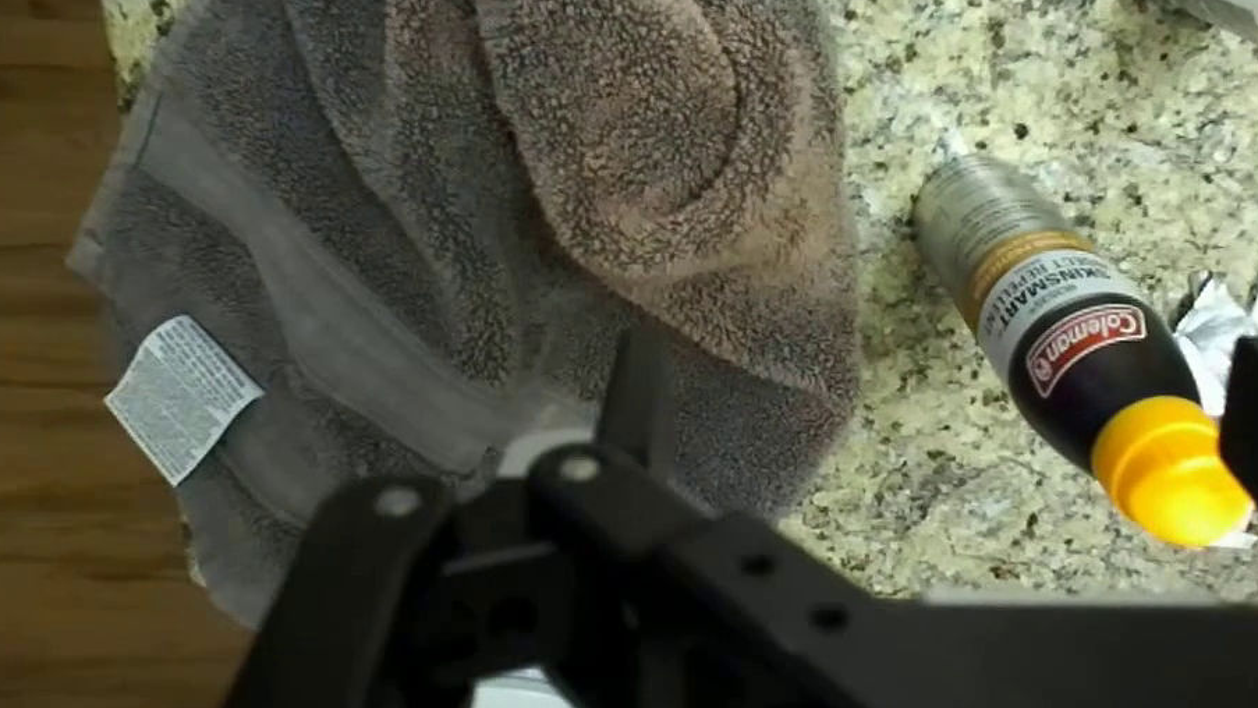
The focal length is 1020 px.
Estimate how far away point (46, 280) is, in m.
1.358
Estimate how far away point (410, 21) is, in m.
0.325
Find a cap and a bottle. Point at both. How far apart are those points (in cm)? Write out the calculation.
Cap: pixel (1162, 474), depth ~ 26.0 cm
Bottle: pixel (1063, 321), depth ~ 30.6 cm
Difference in the image plane ~ 3.7 cm
Depth difference = 30.6 - 26.0 = 4.6 cm
Total distance = sqrt(difference in the image plane**2 + depth difference**2) = sqrt(3.7**2 + 4.6**2) = 5.9 cm
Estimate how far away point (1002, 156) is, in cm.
42.9
